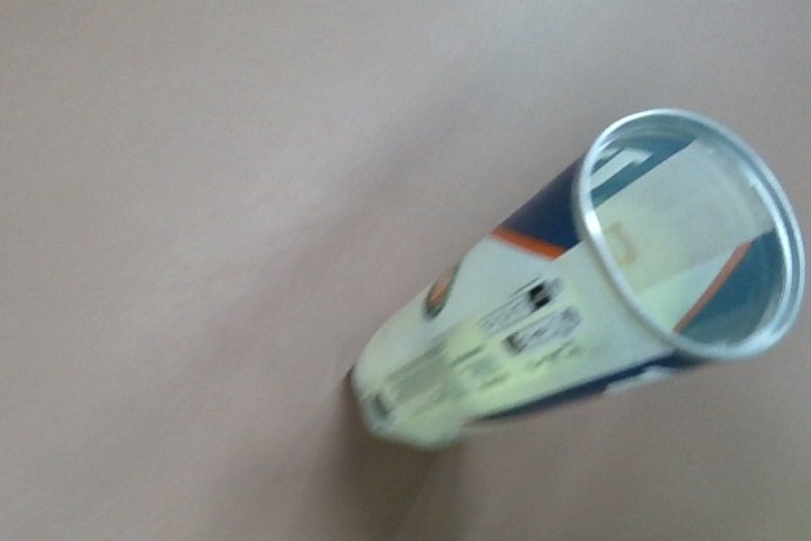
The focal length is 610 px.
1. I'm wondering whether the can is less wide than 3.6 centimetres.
no
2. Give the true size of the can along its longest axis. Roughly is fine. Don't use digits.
seventeen centimetres
